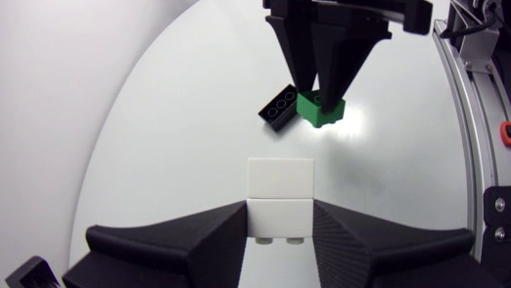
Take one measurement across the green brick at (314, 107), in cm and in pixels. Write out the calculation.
Actual span ≈ 4.1 cm
Edges: (297, 101), (341, 118)
Span in pixels = √((341 - 297)² + (118 - 101)²) = 47 px
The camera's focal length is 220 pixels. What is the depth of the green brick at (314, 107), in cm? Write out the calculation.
Distance from the camera = focal length × actual span / span in pixels = 220 × 4.1 / 47 = 19.2 cm
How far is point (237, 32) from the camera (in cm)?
46.1
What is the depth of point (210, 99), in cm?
38.5
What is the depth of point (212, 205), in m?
0.29
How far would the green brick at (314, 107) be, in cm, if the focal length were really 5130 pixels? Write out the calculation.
Distance from the camera = focal length × actual span / span in pixels = 5130 × 4.1 / 47 = 447.5 cm
